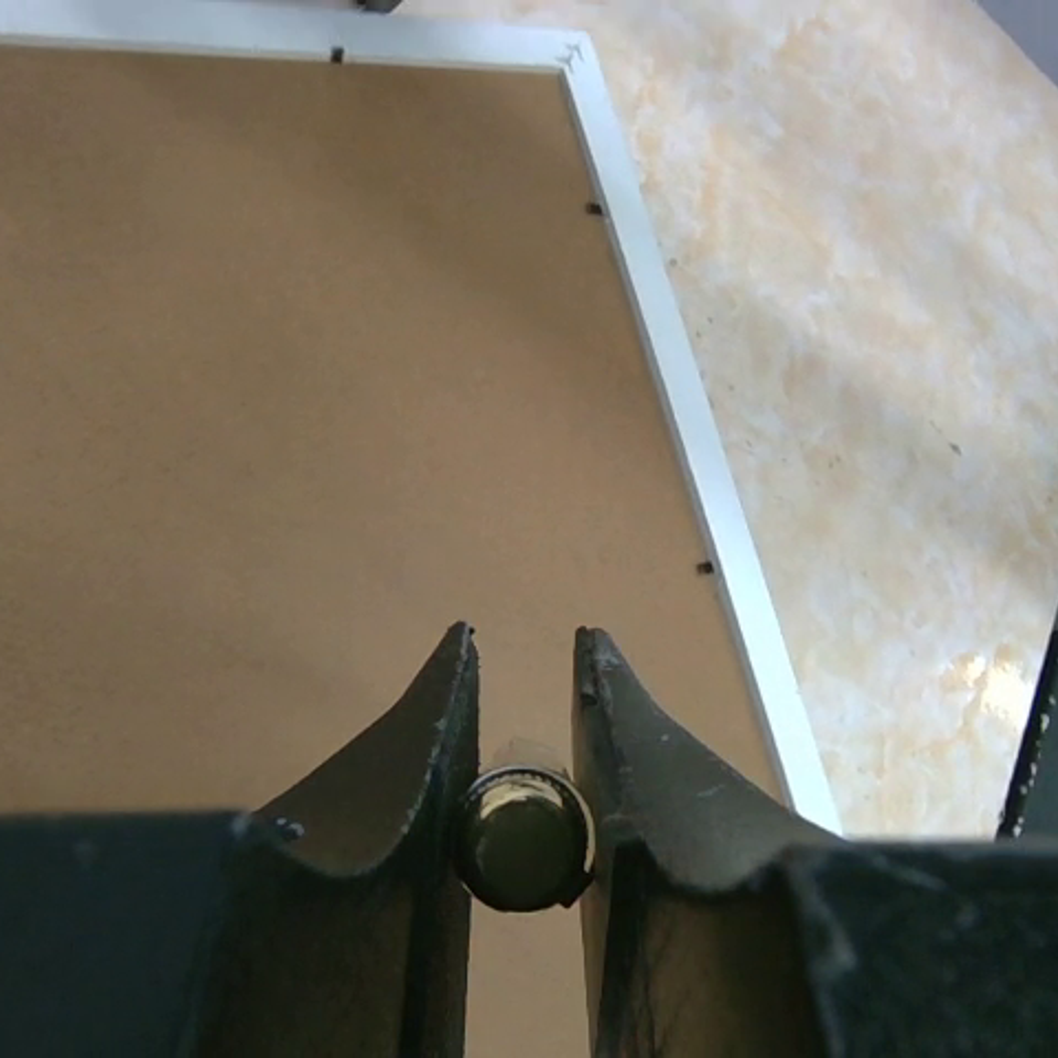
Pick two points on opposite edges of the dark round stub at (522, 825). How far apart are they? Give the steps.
Physical size ≈ 1.4 cm
Endpoints: (522, 768), (522, 911)
Apparent size = 911 − 768 = 143 px
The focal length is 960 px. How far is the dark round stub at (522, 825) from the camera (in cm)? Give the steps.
Depth = focal length × physical size / apparent size = 960 × 1.4 / 143 = 9.4 cm
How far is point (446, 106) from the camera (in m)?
0.367
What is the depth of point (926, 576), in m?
0.416
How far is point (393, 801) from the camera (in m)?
0.084
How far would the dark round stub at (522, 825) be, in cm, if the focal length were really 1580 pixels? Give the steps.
Depth = focal length × physical size / apparent size = 1580 × 1.4 / 143 = 15.5 cm
